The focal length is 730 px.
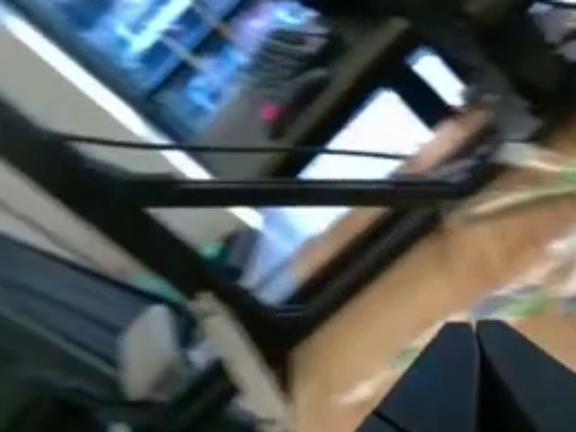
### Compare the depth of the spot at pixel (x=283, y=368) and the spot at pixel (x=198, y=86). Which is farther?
spot at pixel (x=198, y=86)

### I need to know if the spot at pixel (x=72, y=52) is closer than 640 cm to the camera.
Yes

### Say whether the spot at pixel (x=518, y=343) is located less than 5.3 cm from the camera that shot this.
No

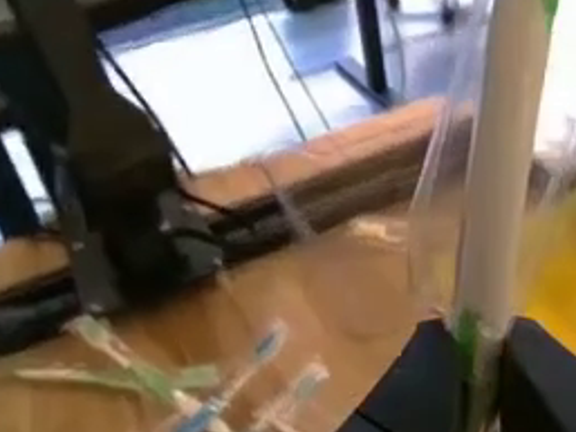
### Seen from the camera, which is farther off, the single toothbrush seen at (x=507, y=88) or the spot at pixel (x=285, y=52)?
spot at pixel (x=285, y=52)

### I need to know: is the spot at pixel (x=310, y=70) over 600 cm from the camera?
No

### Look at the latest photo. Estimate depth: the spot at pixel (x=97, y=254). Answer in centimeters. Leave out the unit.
70

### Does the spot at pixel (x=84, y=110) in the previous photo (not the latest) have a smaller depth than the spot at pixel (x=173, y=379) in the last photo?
No

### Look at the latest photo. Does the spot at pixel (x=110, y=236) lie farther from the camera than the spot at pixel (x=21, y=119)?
No

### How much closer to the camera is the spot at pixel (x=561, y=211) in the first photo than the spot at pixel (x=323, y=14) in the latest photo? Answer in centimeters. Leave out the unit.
322

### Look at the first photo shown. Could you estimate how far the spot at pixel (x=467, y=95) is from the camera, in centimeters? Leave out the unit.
78

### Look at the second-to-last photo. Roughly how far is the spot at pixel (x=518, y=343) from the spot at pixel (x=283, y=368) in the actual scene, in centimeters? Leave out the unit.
64

